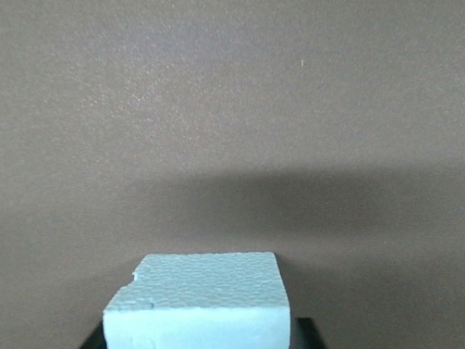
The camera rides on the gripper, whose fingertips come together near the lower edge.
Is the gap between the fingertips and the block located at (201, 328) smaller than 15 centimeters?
yes

